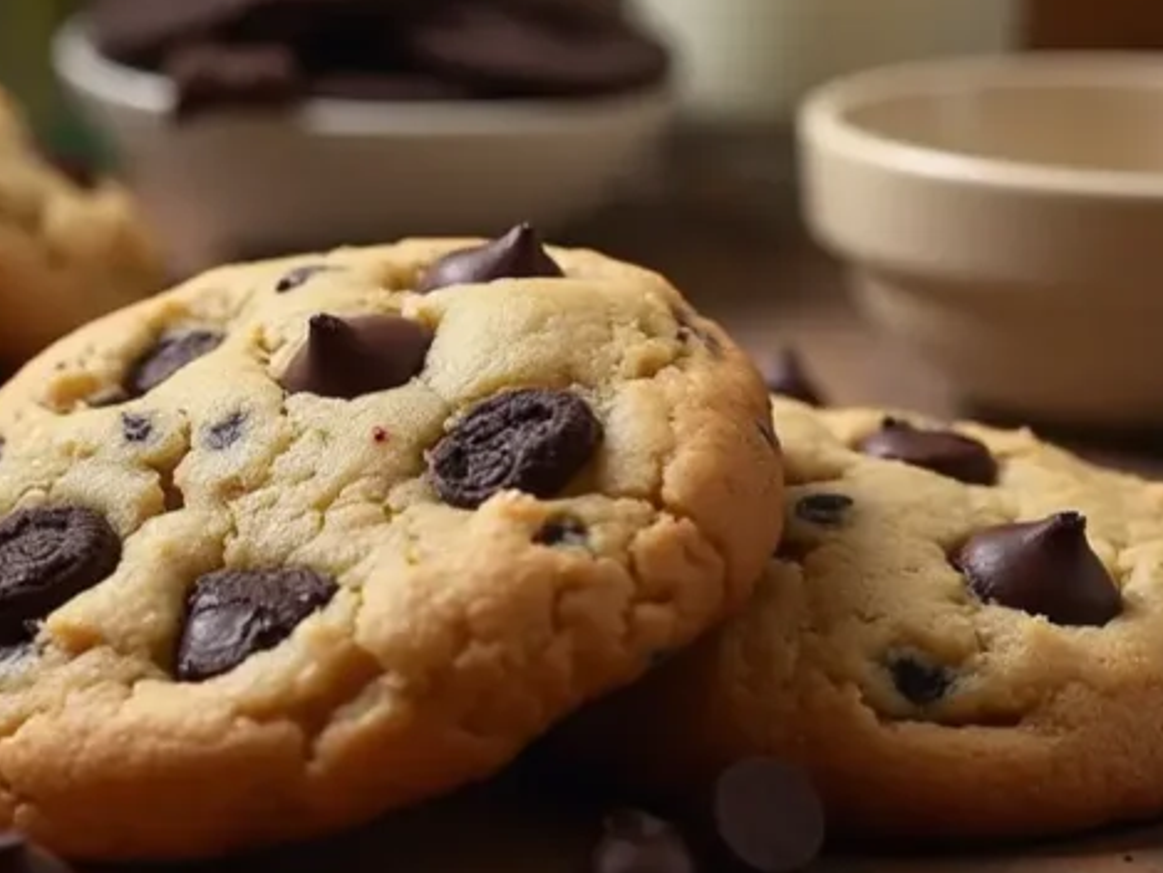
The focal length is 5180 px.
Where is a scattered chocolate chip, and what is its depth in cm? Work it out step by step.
Pixel: (1042, 569)
Opposite edges: (958, 546), (1124, 593)
Span in pixels = √((1124 - 958)² + (593 - 546)²) = 173 px
Physical span ≈ 1.9 cm
Depth = focal length · physical span / span in pixels = 5180 · 1.9 / 173 = 56.9 cm
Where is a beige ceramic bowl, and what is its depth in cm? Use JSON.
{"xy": [1067, 226], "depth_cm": 66.2}
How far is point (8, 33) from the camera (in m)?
0.837
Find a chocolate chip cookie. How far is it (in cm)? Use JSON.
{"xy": [306, 549], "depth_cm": 54.5}
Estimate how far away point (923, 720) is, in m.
0.548
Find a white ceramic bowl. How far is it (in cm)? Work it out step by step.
Pixel: (355, 159)
Opposite edges: (112, 150), (641, 164)
Span in pixels = √((641 - 112)² + (164 - 150)²) = 529 px
Physical span ≈ 7.7 cm
Depth = focal length · physical span / span in pixels = 5180 · 7.7 / 529 = 75.4 cm
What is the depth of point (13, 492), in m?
0.567
